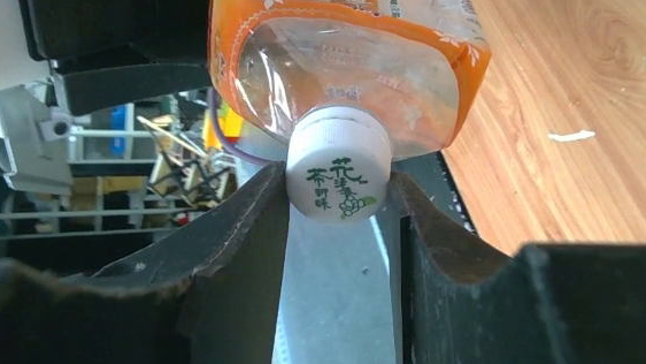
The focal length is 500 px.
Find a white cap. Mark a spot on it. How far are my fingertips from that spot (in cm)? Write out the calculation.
Where the fingertips would meet: at (337, 175), depth ≈ 14.9 cm
White cap: at (339, 148), depth ≈ 13.2 cm
Forward = object depth - fingertip depth = 13.2 - 14.9 = -1.7 cm
Right of the fingertips ≈ 0.1 cm
Down from the fingertips ≈ -0.9 cm
Total distance = sqrt(forward^2 + right^2 + down^2) = sqrt((-1.7)^2 + 0.1^2 + (-0.9)^2) = 1.9 cm
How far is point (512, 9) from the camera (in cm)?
34.6
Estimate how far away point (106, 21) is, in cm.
21.1
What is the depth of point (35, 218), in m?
4.02
